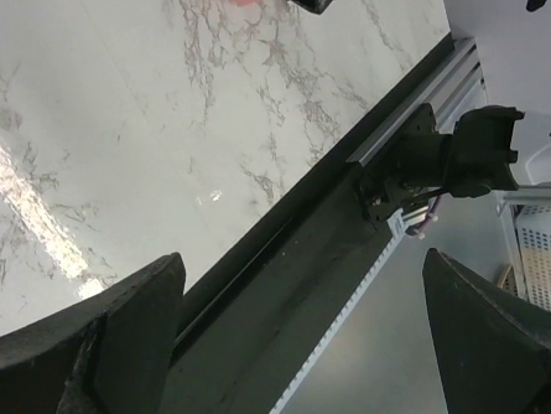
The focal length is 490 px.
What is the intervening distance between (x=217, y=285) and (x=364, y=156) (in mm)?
235

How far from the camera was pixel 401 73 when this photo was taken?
600mm

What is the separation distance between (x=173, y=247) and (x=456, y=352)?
0.284m

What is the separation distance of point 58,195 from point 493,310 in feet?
0.923

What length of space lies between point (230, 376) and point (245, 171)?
0.172 metres

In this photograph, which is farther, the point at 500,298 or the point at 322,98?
the point at 322,98

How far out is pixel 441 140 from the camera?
53.6cm

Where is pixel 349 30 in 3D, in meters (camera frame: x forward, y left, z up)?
(0.517, -0.081, 0.191)

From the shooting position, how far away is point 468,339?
103 millimetres

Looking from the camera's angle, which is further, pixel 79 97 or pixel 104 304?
pixel 79 97

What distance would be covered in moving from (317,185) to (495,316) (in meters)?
0.410

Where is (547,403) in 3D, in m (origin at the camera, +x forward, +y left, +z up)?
(0.068, -0.040, -0.029)

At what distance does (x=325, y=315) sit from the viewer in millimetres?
498

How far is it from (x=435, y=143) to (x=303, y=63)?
0.599 ft

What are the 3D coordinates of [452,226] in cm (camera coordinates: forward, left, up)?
(71.5, -26.7, -2.9)

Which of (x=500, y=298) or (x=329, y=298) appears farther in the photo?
(x=329, y=298)

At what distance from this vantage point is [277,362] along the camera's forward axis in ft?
1.471

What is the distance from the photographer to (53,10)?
0.986 feet

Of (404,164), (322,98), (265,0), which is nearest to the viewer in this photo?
(265,0)

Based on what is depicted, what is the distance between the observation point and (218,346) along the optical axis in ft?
1.310

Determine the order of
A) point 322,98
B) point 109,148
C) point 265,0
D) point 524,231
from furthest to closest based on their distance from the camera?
1. point 524,231
2. point 322,98
3. point 265,0
4. point 109,148

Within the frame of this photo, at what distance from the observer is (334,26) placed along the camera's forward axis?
1.637 feet

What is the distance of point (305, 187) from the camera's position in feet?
1.576
